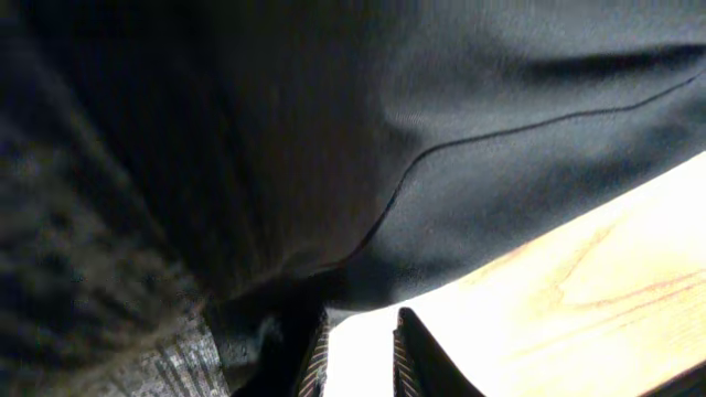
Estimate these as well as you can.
Could you estimate how much farther the surface at (651,214) is from the camera than the surface at (628,154) in centimeters? Digits only. -> 2.6
Could you estimate how much farther the surface at (513,220) is from the camera than the surface at (254,251) in centimeters? Digits only. -> 3.0
Could you estimate how much farther the surface at (211,288) is from the camera than the surface at (54,82) in centimeters? Digits only. -> 3.1
Estimate the camera's range to the surface at (75,146). Measure in centimeters. Digits only. -> 7.2
So how far is the surface at (211,288) from the surface at (513,220) in centimeters? Digits only. -> 10.1
